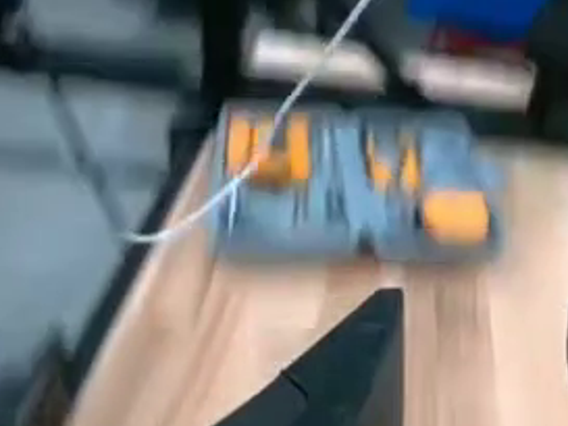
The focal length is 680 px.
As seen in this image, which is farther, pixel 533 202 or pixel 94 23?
pixel 94 23

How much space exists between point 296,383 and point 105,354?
0.433 m

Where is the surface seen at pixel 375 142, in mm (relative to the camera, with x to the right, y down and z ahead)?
(93, -71, 670)

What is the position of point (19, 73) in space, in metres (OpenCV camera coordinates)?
(-0.269, -0.146, 0.773)

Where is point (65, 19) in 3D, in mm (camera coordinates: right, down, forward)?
(-760, -695, 2613)

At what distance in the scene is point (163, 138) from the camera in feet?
6.711

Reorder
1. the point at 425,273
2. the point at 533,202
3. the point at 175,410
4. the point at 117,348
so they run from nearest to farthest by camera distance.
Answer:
the point at 175,410, the point at 117,348, the point at 425,273, the point at 533,202

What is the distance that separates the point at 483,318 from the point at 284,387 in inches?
18.42

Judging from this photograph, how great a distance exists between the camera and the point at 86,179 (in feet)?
6.199

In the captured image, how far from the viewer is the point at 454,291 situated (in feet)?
1.745

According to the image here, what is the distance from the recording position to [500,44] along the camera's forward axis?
78.30 inches

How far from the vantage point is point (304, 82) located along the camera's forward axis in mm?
759

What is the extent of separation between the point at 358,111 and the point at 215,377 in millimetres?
359

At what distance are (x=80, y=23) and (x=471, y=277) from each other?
2.350 meters

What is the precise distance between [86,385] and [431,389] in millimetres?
224

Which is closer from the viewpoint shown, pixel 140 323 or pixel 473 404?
pixel 473 404

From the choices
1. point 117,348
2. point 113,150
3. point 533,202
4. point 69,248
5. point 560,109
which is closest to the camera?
point 117,348

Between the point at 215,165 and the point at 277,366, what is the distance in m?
0.215

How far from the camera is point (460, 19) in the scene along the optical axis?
1.991 m

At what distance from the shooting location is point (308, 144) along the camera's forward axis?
66.2cm

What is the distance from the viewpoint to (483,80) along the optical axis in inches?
31.93

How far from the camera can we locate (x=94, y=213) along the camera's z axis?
1.789 meters

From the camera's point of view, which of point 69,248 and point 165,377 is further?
point 69,248
